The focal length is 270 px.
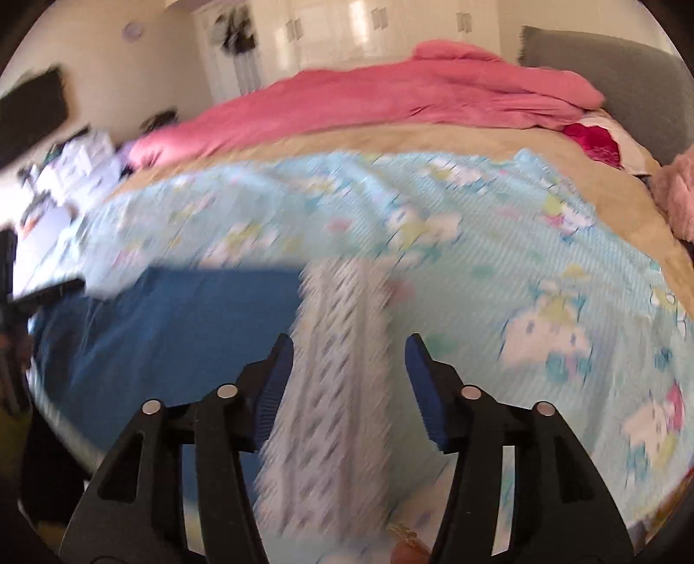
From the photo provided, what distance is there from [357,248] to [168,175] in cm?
69.6

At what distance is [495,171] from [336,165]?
0.876 feet

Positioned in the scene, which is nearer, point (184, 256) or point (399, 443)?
point (399, 443)

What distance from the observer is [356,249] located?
0.879ft

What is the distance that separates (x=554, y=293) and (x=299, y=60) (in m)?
2.776

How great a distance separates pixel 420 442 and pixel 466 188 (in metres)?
0.320

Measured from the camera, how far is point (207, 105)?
252.4cm

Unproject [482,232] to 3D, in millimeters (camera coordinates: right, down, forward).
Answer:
(147, -48, 259)

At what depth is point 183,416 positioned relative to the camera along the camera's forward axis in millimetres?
64

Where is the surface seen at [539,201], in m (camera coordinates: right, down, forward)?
(0.265, -0.104, 0.287)

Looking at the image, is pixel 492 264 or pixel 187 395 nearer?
pixel 187 395

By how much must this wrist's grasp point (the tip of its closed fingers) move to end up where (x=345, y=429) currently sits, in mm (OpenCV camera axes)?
(-1, 51, 6)

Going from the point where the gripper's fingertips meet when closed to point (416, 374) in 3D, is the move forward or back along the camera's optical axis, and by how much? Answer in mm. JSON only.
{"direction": "back", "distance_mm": 34}

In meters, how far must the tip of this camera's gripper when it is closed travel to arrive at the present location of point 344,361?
0.041

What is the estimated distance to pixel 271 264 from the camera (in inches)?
10.64

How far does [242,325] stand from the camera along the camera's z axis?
20.2 centimetres

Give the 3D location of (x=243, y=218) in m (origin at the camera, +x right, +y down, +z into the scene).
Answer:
(-0.145, -0.083, 0.351)

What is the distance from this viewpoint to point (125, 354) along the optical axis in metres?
0.193

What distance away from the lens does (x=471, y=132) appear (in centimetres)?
55.6

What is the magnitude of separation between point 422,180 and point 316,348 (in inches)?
11.14

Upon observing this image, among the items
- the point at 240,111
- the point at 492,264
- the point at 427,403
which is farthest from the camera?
the point at 240,111

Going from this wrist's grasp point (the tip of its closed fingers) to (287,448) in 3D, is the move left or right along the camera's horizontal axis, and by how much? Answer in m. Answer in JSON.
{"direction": "left", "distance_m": 0.036}

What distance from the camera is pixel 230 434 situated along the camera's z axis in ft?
0.188

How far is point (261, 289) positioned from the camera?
227 millimetres

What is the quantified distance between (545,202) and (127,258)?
0.655m

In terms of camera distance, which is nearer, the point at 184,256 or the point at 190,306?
the point at 190,306

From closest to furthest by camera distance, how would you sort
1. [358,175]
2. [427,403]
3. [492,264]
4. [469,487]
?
[469,487] < [427,403] < [492,264] < [358,175]
